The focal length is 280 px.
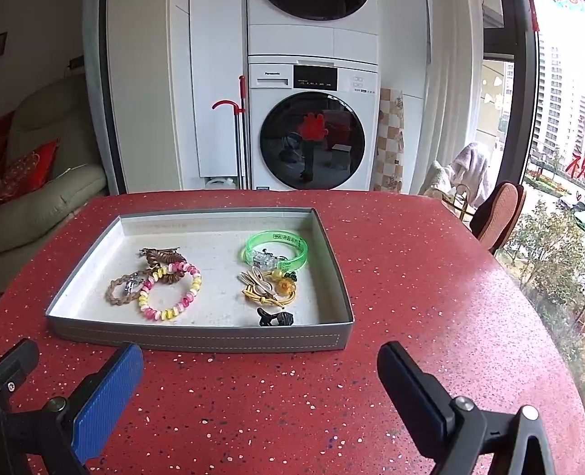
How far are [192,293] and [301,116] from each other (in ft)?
3.690

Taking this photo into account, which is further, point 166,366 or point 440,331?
point 440,331

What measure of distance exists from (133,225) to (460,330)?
44.7cm

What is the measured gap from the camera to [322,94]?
3.750ft

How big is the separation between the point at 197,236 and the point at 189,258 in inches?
2.05

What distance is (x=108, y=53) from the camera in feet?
2.361

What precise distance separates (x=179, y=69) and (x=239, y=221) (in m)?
0.931

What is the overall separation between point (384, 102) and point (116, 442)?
4.899 feet

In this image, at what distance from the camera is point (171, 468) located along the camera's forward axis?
0.414ft

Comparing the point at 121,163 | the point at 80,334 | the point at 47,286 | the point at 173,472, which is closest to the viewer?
the point at 173,472

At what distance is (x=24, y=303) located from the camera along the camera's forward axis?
0.233 m

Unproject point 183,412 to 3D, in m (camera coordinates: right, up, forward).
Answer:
(-0.079, -0.130, 0.167)

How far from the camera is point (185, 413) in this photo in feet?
0.547

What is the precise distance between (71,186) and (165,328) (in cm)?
95.1

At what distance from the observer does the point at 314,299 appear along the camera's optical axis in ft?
0.915

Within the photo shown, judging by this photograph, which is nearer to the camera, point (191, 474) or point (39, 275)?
point (191, 474)

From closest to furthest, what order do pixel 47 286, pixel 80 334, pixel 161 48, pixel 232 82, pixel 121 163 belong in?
pixel 80 334, pixel 47 286, pixel 161 48, pixel 121 163, pixel 232 82

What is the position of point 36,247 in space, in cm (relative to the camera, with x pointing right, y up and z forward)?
(-95.3, -0.9, 72.2)

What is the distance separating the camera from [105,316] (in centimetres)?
23.4

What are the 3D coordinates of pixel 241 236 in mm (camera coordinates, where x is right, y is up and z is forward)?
(-69, 1, 377)

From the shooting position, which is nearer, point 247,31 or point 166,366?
point 166,366

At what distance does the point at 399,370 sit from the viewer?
86mm

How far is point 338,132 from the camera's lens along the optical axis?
4.065 ft
